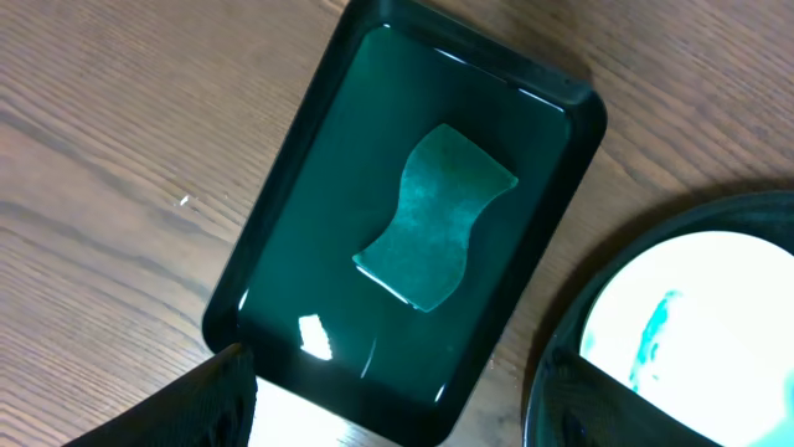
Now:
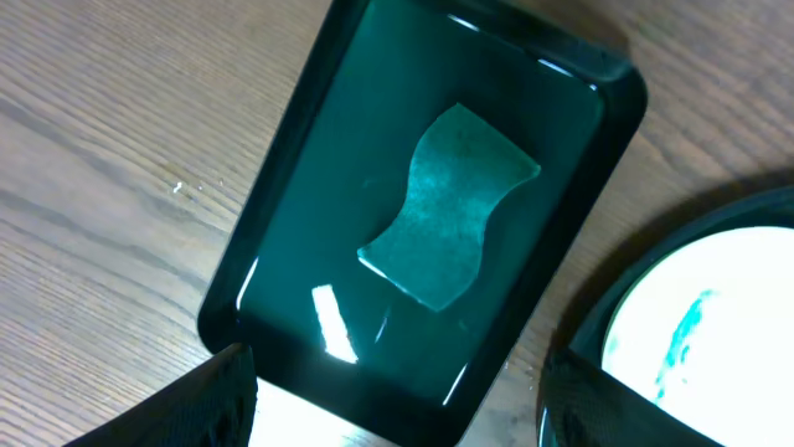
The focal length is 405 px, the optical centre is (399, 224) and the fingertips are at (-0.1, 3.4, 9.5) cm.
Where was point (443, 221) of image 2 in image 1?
[431, 228]
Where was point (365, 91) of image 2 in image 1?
[360, 112]
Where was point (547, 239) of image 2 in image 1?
[526, 245]
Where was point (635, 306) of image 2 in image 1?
[606, 305]
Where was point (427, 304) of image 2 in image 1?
[417, 306]
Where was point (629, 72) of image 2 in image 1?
[590, 96]
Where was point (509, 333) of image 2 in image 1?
[492, 333]
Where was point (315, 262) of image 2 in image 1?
[313, 268]
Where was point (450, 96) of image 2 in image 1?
[437, 117]
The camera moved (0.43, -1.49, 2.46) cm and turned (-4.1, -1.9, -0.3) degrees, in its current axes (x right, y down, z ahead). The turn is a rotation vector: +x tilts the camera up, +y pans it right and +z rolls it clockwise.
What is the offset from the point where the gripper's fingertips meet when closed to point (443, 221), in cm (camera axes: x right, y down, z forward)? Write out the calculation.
In image 1: (431, 228)
Lens distortion: small
With the camera's turn undone = (431, 228) rotated by (4.1, 1.9, 0.3) degrees = (445, 199)
Shift in y = 199 - 221 = -22 px
Pixels from centre = 199 - 224 = -25 px
Depth = (focal length * move down - pixels from centre * move ahead) / shift = (405 * (-1.49) - (-25) * 2.46) / (-22) = (-603.45 - (-61.5)) / (-22) = -541.95 / (-22) = 24.6 cm
Right of the camera = (x - centre x) * depth / focal length = (443 - 399) * 24.6 / 405 = 2.7 cm
Down from the camera = (y - centre y) * depth / focal length = (221 - 224) * 24.6 / 405 = -0.2 cm
Offset = (right, down, depth) - fingertips = (2.7, -0.2, 24.6) - (-0.1, 3.4, 9.5) = (2.8, -3.6, 15.1) cm
Is that point where the fingertips would close? no
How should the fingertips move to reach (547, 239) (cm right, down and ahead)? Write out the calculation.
In image 1: (526, 245)
Lens distortion: small
With the camera's turn undone = (526, 245) rotated by (4.1, 1.9, 0.3) degrees = (541, 217)
Shift in y = 217 - 239 = -22 px
Pixels from centre = 217 - 224 = -7 px
Depth = (focal length * move down - pixels from centre * move ahead) / shift = (405 * (-1.49) - (-7) * 2.46) / (-22) = (-603.45 - (-17.22)) / (-22) = -586.23 / (-22) = 26.6 cm
Right of the camera = (x - centre x) * depth / focal length = (547 - 399) * 26.6 / 405 = 9.7 cm
Down from the camera = (y - centre y) * depth / focal length = (239 - 224) * 26.6 / 405 = 1.0 cm
Offset = (right, down, depth) - fingertips = (9.7, 1.0, 26.6) - (-0.1, 3.4, 9.5) = (9.8, -2.4, 17.1) cm
Is that point where the fingertips would close? no
